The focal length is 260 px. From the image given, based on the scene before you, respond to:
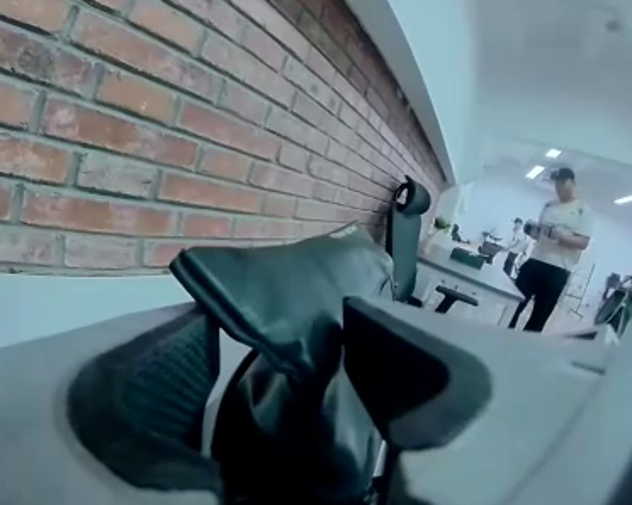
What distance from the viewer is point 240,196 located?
1.572ft

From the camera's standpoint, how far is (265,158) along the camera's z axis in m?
0.489

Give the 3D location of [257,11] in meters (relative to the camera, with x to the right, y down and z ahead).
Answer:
(-0.094, -0.412, 0.308)

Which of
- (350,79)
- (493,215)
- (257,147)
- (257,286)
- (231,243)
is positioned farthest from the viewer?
(493,215)

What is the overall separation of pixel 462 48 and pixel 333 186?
1.320m

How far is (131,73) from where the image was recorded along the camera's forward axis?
226 mm

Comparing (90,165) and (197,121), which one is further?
(197,121)

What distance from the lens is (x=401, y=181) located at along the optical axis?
1282 mm

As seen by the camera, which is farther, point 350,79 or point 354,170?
point 354,170

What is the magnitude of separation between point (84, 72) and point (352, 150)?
70.6cm

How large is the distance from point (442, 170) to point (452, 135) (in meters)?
0.932

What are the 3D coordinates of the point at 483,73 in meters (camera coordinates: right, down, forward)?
(2.032, -1.903, 2.258)

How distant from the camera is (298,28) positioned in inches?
15.34

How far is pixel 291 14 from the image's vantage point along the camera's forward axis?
362mm

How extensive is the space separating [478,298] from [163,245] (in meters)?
1.538

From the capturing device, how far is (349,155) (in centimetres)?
75.0

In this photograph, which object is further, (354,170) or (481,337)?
(354,170)

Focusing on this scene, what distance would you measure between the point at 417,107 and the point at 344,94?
512mm

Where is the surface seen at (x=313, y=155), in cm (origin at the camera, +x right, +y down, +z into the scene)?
(-0.3, -23.9, 60.8)

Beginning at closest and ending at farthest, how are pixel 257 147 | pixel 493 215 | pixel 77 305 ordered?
pixel 77 305
pixel 257 147
pixel 493 215

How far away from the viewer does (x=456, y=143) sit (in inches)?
63.38

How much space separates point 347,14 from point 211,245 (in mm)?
658

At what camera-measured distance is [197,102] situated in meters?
0.320
